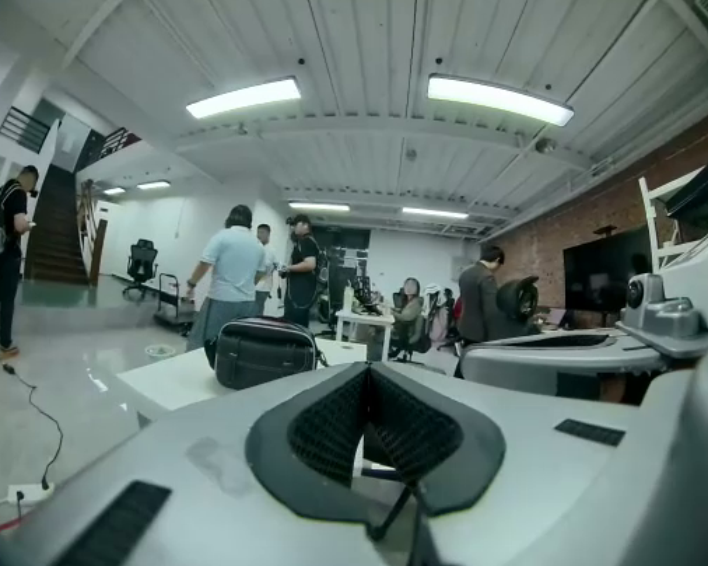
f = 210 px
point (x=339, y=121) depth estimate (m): 1.86
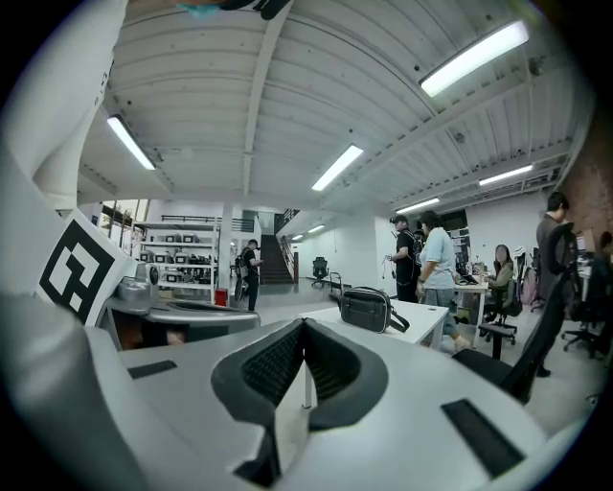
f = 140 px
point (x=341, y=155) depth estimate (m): 1.63
